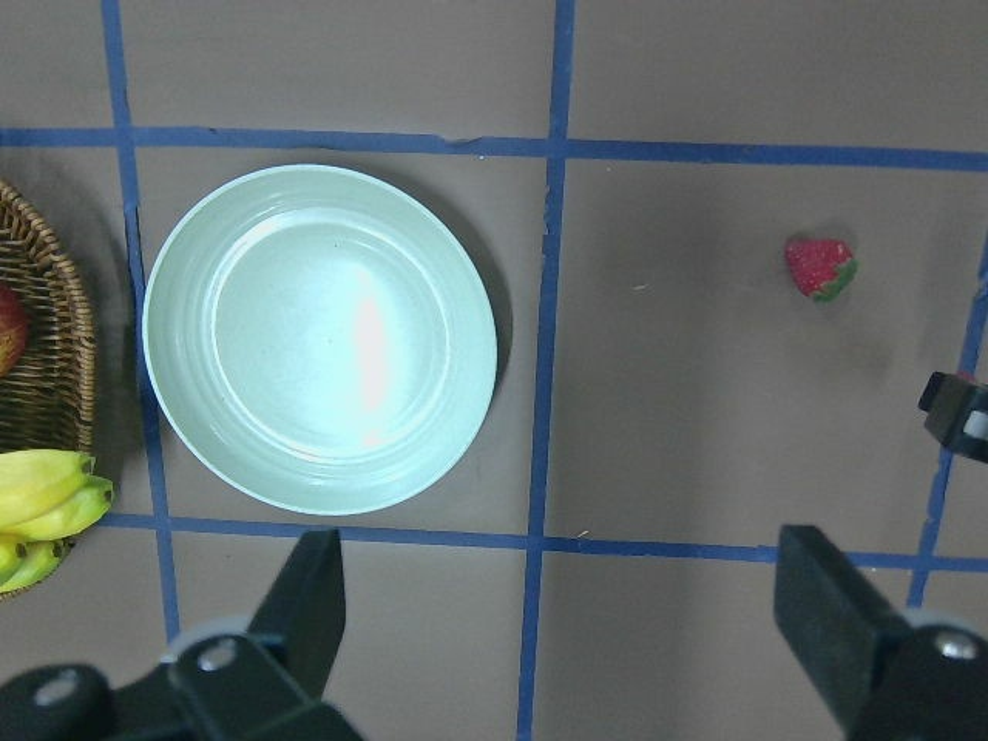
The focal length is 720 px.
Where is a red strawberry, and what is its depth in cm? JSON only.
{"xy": [822, 263], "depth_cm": 36.9}
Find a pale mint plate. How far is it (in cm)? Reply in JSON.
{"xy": [320, 348], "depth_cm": 41.4}
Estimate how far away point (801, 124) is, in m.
0.376
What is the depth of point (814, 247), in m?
0.375
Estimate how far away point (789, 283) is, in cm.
39.8
